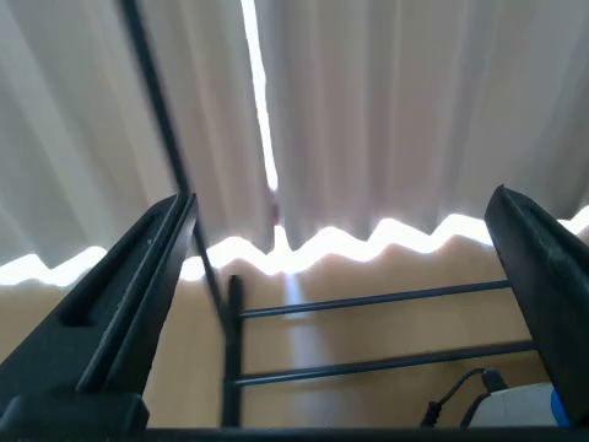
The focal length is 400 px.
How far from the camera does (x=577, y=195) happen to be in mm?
983

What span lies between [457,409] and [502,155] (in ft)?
1.836

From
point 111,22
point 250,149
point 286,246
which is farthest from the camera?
point 286,246

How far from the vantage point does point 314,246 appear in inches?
41.73

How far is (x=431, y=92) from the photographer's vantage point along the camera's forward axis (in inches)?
31.10

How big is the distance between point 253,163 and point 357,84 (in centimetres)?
28.3

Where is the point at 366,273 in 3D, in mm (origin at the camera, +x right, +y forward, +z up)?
(178, 990, -128)

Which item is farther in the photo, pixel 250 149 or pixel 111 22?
pixel 250 149

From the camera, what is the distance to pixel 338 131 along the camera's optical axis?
0.856 meters

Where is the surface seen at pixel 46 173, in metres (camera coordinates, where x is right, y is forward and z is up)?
(-0.568, 0.935, 0.109)

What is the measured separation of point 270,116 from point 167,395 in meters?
0.594

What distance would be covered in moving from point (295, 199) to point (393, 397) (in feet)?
1.573

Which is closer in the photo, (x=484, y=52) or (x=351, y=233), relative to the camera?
(x=484, y=52)

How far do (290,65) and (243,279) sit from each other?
519mm

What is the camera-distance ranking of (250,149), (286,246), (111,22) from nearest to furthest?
(111,22) → (250,149) → (286,246)

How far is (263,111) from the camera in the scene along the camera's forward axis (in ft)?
2.668

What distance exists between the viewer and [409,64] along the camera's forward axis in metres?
0.762

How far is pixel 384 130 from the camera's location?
85.0 cm

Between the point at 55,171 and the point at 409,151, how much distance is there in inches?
31.58

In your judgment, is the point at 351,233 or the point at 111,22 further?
the point at 351,233

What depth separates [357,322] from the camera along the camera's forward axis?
889 mm

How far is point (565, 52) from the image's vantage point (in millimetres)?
743

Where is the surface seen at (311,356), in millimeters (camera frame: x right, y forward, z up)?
(35, 839, -283)
